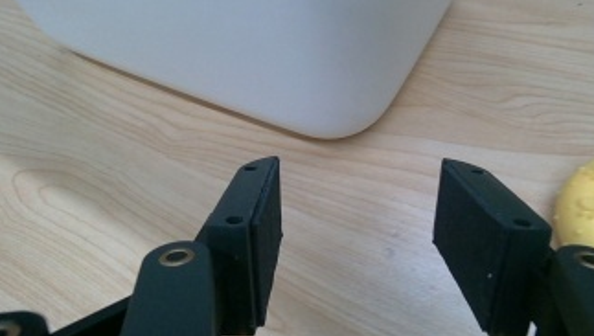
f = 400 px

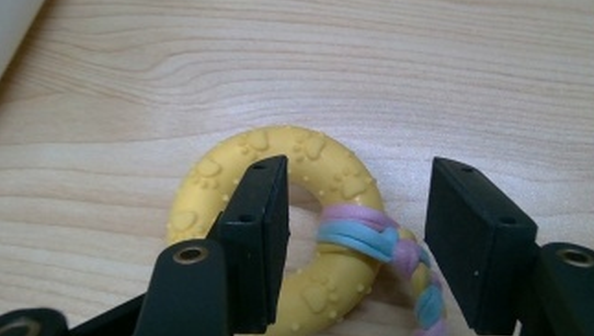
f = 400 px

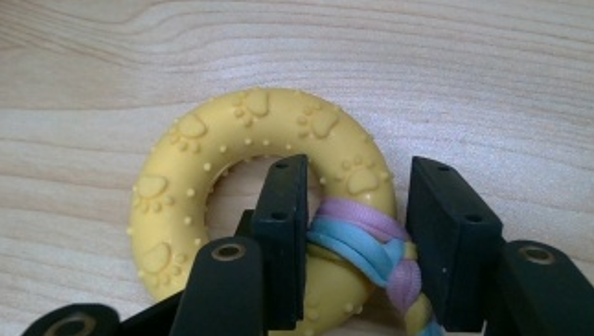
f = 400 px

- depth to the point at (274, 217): 0.074m
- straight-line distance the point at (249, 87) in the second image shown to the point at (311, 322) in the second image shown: 0.094m
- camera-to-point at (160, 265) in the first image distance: 0.068m
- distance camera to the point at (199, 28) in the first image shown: 0.176m
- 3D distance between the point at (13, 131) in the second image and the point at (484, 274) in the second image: 0.177m
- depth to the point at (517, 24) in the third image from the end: 0.237m
